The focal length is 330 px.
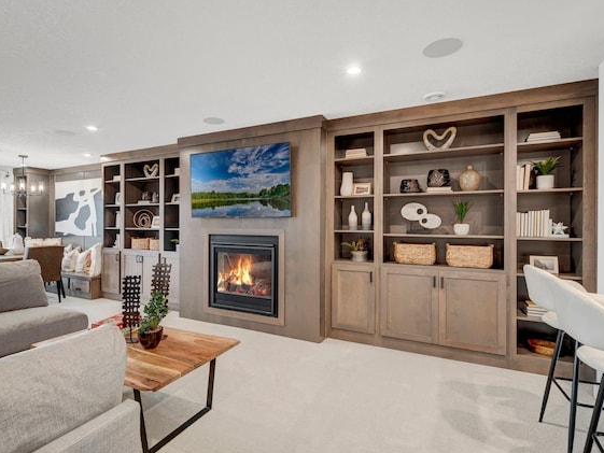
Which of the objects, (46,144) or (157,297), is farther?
(46,144)

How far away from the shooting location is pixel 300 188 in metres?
3.67

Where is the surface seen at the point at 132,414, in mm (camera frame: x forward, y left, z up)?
(1046, 543, -604)

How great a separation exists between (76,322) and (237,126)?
2573mm

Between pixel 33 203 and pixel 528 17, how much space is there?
8067mm

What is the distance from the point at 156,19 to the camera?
5.95 feet

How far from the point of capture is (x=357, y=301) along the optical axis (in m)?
3.59

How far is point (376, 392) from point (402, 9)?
2520 millimetres

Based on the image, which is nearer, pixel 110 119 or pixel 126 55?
pixel 126 55

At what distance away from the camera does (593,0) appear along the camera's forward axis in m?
1.76

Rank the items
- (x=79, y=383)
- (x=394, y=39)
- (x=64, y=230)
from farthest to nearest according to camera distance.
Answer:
(x=64, y=230) > (x=394, y=39) > (x=79, y=383)

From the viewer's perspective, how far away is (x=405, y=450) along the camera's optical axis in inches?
75.0

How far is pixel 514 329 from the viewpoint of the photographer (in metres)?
3.00

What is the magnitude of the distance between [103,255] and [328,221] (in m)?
4.06

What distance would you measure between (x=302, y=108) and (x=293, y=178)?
2.51 feet

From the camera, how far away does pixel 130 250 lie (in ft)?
17.1

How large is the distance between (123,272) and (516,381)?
17.4 ft

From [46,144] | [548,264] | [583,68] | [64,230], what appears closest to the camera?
[583,68]

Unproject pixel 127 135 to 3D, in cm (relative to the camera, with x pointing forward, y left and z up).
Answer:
(415, 223, 117)

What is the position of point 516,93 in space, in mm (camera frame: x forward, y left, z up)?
(2938, -1831, 1146)

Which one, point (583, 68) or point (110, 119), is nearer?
point (583, 68)

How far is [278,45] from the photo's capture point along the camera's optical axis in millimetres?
2114

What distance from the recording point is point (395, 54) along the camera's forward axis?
7.39ft
